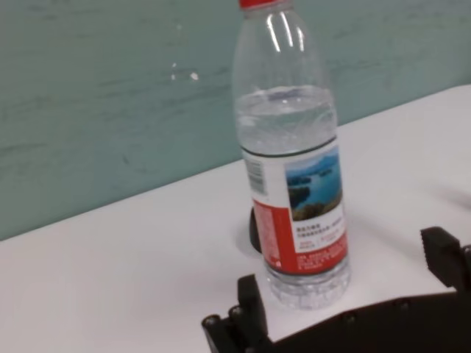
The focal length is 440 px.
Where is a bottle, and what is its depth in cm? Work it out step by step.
Pixel: (285, 114)
Edge pixels: (244, 158), (337, 146)
Span in the image = √((337 - 244)² + (158 - 146)²) = 94 px
Actual span ≈ 5.8 cm
Distance = focal length · actual span / span in the image = 440 · 5.8 / 94 = 27.1 cm
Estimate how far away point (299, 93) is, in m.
0.257
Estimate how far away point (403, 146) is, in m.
0.552
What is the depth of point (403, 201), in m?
0.433
